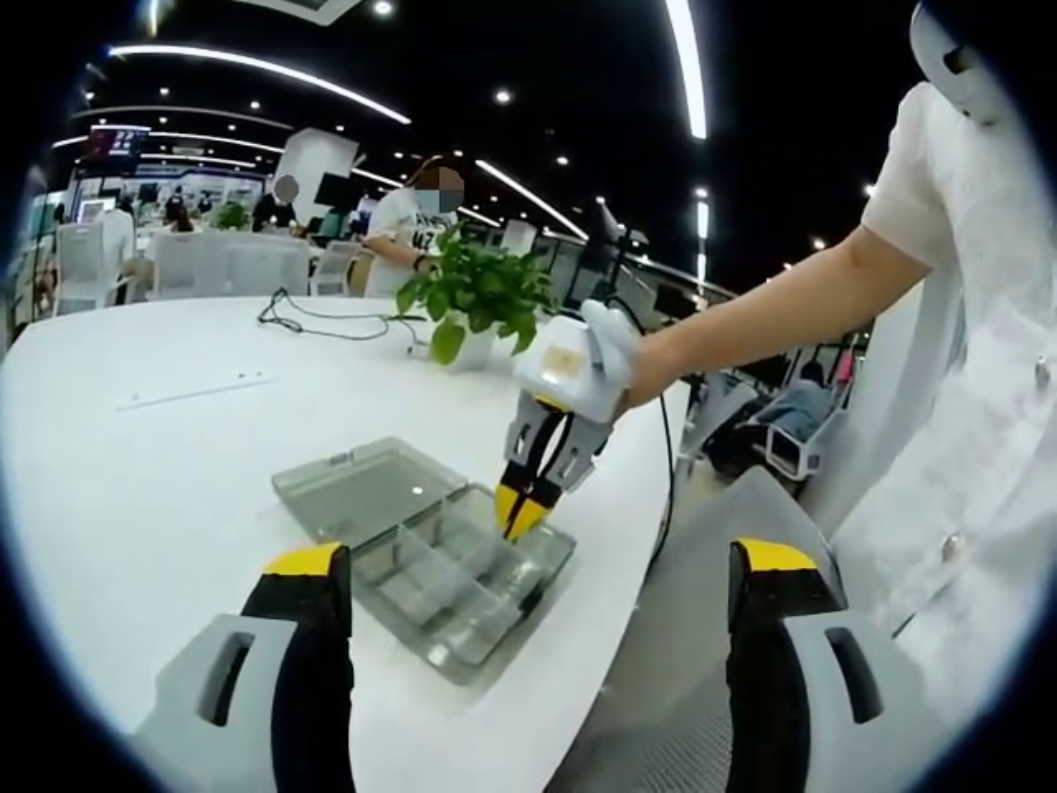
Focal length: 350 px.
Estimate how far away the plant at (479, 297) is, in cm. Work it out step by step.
Real size ≈ 27.1 cm
Opposite edges: (435, 357), (511, 255)
Apparent size = √((511 - 435)² + (357 - 255)²) = 127 px
Distance from the camera = focal length × real size / apparent size = 350 × 27.1 / 127 = 74.7 cm
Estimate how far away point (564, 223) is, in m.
5.470
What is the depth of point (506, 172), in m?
4.638
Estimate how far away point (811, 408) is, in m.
1.865
